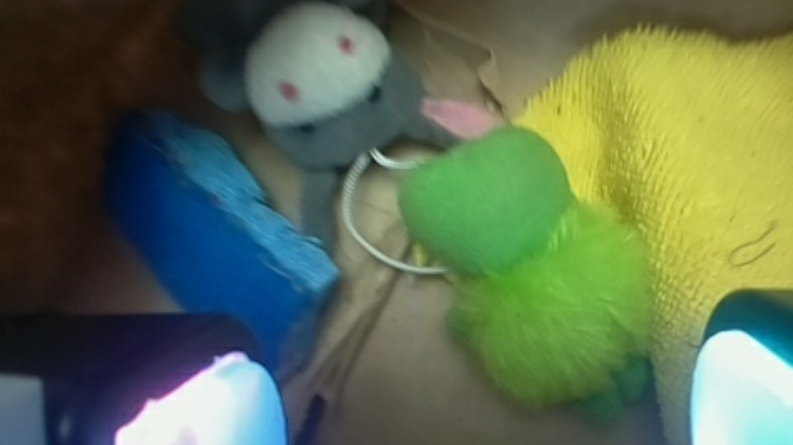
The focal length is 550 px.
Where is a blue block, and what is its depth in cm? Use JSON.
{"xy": [214, 221], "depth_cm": 12.6}
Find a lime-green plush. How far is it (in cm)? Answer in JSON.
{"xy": [534, 263], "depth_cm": 11.4}
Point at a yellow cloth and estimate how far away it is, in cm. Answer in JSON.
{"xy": [785, 181], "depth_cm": 12.0}
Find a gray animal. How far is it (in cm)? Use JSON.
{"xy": [317, 72], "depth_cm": 11.6}
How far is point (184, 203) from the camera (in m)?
0.128
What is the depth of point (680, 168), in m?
0.124
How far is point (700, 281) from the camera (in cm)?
11.4
